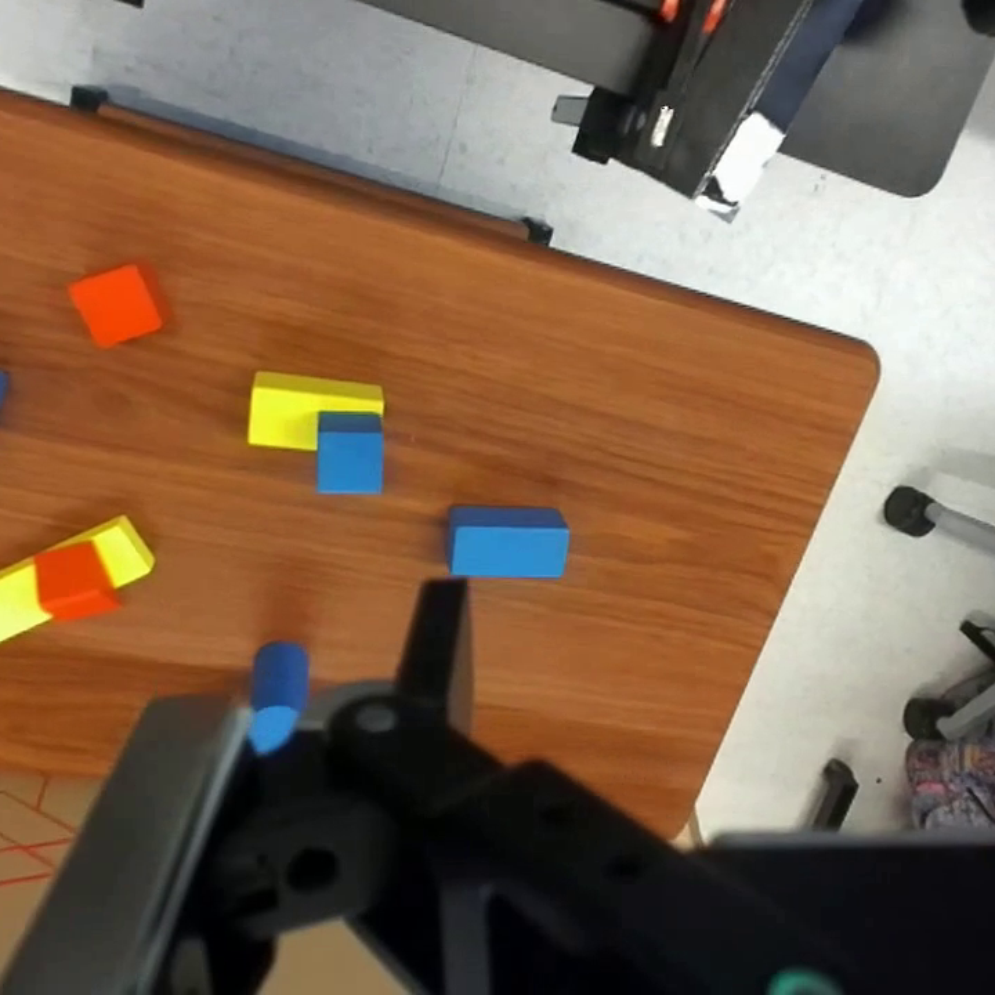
Q1. How long is the blue cube at (506, 541) physically?
A1. about 61 mm

Q2. Depth estimate for the blue cube at (506, 541), please.
A2. about 514 mm

Q3. What distance separates the yellow bar at (292, 398) from the camera?
A3. about 459 mm

Q4. How wide is the blue cube at (506, 541), for grasping purposes?
A4. about 36 mm

Q5. Estimate, in the real 3D scene, the distance from the blue cube at (506, 541) to the yellow bar at (292, 398).
A5. about 127 mm

